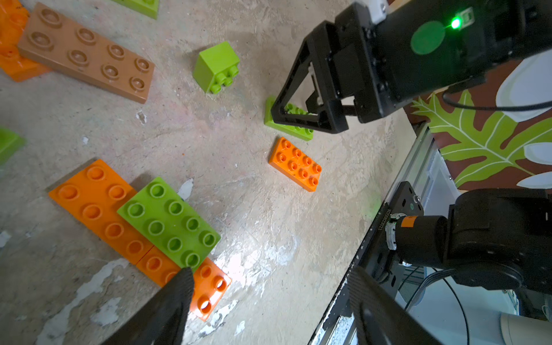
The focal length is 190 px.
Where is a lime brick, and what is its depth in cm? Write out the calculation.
Position in the image: (162, 216)
Endpoints: (137, 193), (206, 256)
Size in pixels = sqrt((206 - 137)^2 + (256 - 193)^2) = 93 px
Physical size ≈ 6.3 cm
Distance = focal length * physical size / size in pixels = 190 * 6.3 / 93 = 12.9 cm
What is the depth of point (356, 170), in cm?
28.8
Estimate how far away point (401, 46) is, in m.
0.12
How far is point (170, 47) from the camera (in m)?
0.18
